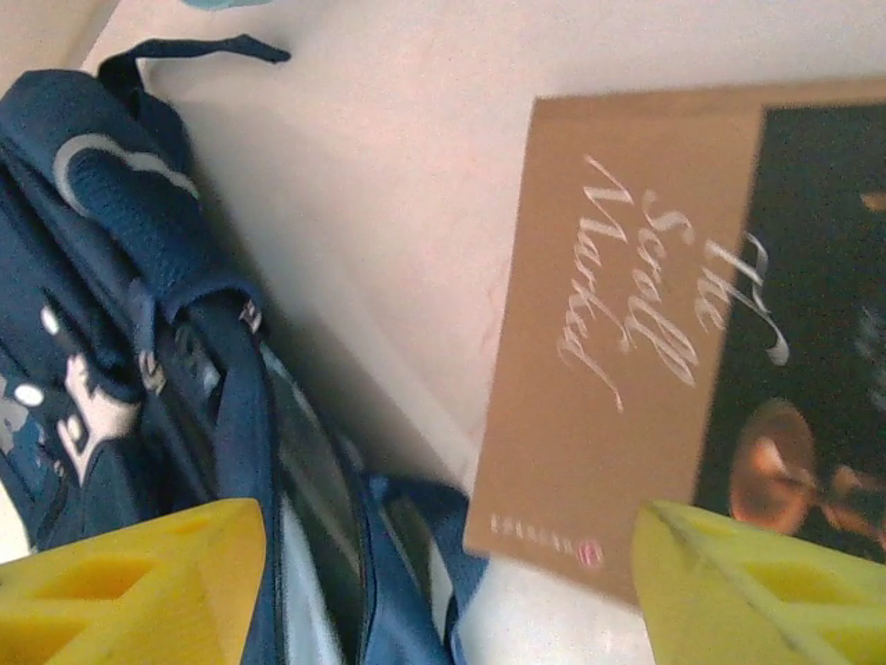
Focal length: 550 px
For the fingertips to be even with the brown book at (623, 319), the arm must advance 2.8 inches.
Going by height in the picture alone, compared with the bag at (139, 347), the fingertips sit lower.
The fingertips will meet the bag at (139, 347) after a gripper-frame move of 5.0 inches left, 1.3 inches down and 4.9 inches forward.
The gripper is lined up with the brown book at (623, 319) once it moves 2.0 inches right and 0.2 inches up.
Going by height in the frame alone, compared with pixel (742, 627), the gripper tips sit higher.
